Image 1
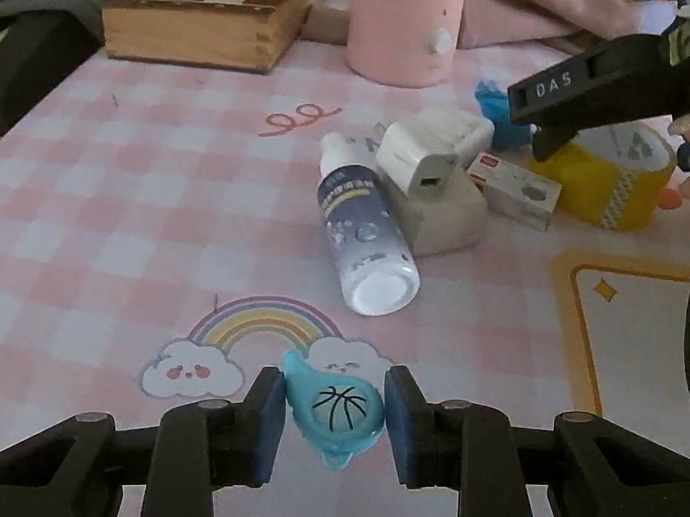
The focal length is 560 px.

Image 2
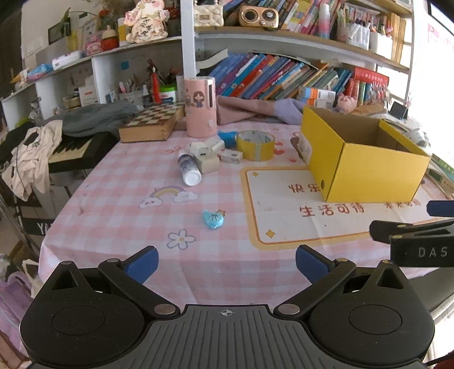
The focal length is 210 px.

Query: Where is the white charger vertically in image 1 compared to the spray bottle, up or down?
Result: up
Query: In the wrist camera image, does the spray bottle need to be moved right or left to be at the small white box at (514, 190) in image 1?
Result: right
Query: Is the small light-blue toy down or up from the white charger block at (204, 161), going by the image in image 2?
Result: down
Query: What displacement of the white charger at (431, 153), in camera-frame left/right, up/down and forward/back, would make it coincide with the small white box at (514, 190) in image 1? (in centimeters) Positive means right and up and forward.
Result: [+5.4, -1.2, +4.3]
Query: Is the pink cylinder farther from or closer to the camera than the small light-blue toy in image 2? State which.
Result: farther
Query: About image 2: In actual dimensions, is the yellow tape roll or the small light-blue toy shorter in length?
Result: small light-blue toy
